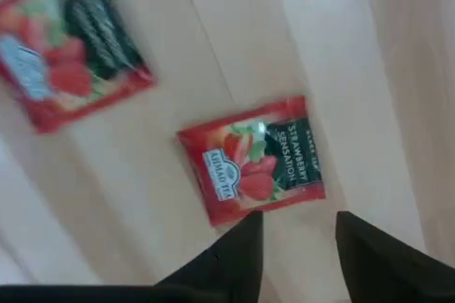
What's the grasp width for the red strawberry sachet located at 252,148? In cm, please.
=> It's about 7.3 cm across.
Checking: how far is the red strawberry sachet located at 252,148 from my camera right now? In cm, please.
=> It's roughly 18.0 cm from the lens.
